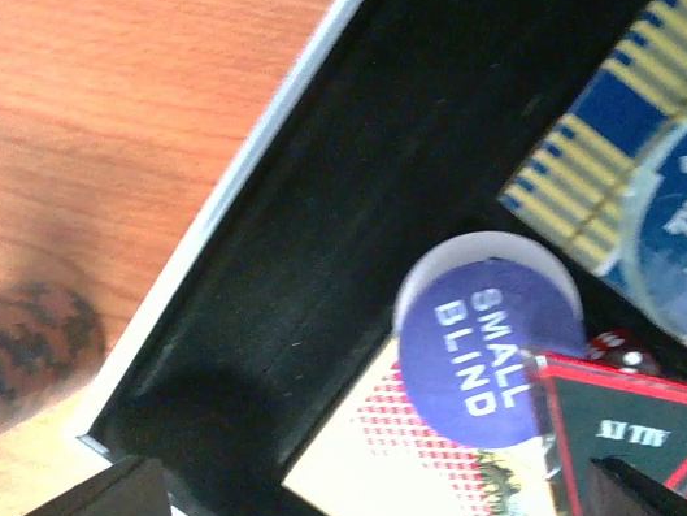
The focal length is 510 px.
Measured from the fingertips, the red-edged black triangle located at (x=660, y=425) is 7.5 cm away.
